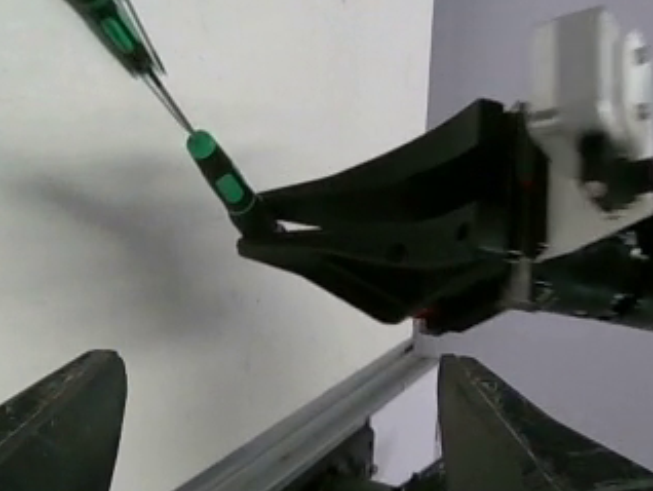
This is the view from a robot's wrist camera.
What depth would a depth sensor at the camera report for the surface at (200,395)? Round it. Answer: Roughly 48 cm.
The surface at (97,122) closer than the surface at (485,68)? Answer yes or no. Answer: Yes.
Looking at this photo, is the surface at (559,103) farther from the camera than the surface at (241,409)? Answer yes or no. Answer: No.
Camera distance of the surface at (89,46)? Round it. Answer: Roughly 37 cm.
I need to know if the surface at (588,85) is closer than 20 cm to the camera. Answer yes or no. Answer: No.
